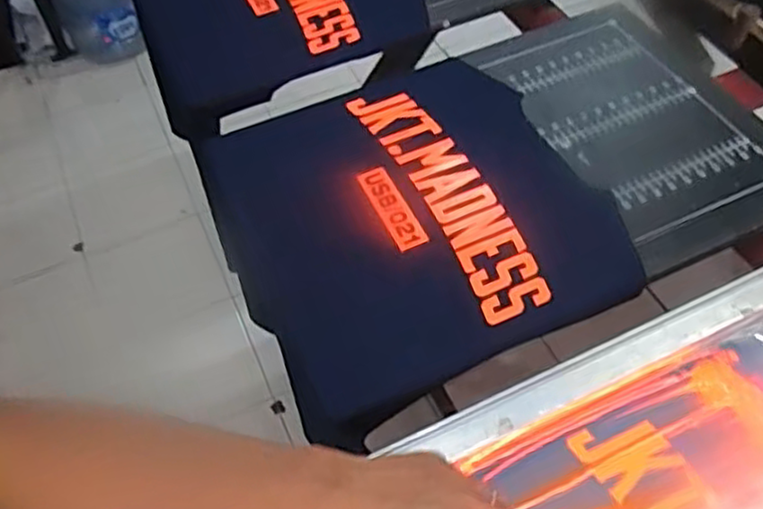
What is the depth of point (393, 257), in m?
0.75
